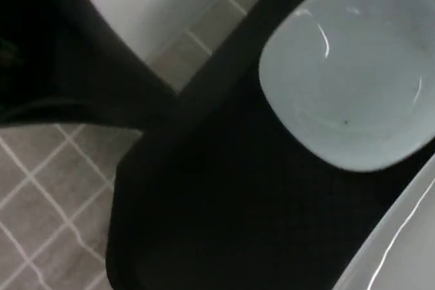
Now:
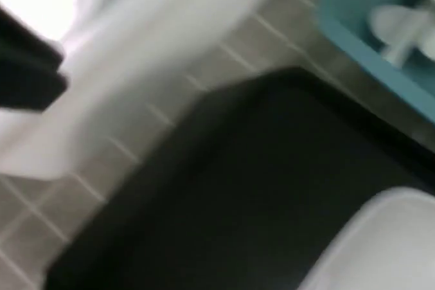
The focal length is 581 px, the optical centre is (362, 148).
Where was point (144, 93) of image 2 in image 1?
out of view
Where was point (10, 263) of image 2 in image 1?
[86, 158]
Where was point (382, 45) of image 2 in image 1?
out of view
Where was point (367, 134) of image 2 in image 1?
out of view
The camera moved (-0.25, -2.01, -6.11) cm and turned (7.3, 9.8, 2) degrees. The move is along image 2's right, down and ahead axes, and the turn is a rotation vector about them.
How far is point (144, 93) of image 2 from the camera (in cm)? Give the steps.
Match in image 1: out of view, so can't triangulate
Estimated depth ≈ 46.7 cm
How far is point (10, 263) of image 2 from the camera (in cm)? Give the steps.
Match in image 1: (86, 158)
Lens distortion: small
With the camera's turn undone = (86, 158) rotated by (-7.3, -9.8, -2) degrees = (-51, 251)
Shift in x = -51 - 10 = -61 px
Pixels from centre = -51 - 362 = -413 px
Depth = (focal length * move right - pixels from centre * move ahead) / shift = (581 * (-0.25) - (-413) * (-6.11)) / (-61) = (-145.25 - 2523.43) / (-61) = -2668.68 / (-61) = 43.7 cm
